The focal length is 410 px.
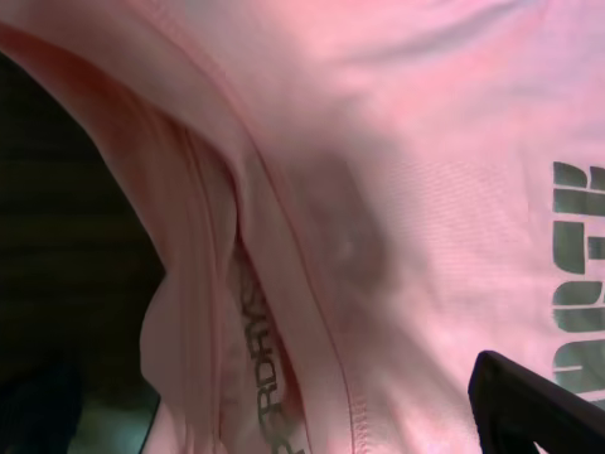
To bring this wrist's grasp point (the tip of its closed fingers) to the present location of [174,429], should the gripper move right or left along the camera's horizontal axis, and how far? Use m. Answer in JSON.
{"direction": "left", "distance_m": 0.024}

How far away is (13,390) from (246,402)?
58 millimetres

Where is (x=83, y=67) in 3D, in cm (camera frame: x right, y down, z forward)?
(-5.4, -3.9, 9.6)

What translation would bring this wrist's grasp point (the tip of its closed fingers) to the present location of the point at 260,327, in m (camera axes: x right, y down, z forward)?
(-0.003, -0.007, 0.017)

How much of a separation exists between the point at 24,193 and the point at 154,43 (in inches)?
1.95

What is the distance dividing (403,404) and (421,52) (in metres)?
0.114

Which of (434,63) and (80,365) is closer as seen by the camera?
(80,365)

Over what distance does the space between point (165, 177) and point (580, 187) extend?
156 millimetres

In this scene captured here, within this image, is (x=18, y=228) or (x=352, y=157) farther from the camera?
(x=352, y=157)

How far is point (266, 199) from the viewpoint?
0.376ft

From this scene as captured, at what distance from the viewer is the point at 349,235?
4.97 inches

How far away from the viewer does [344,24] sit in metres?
0.127

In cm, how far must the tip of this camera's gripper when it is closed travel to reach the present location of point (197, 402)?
2.4

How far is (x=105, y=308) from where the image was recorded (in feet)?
0.317

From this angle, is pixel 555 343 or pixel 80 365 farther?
pixel 555 343

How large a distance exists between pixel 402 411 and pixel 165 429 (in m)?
0.071

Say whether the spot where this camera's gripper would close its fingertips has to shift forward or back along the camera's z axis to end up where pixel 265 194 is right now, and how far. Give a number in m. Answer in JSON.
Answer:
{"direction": "forward", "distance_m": 0.020}

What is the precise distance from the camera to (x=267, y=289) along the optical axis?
0.370 ft

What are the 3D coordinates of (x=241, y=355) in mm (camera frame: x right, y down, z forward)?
(-17, 34, 109)

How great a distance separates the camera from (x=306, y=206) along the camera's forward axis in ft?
0.396

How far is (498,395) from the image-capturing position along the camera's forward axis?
8.7 centimetres

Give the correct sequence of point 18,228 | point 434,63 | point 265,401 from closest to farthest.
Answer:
point 18,228 → point 265,401 → point 434,63

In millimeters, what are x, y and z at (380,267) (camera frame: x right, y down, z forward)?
(24, 13, 130)

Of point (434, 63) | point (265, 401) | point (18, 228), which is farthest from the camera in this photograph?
point (434, 63)

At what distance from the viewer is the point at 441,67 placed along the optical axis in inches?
5.66

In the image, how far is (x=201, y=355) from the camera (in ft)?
0.343
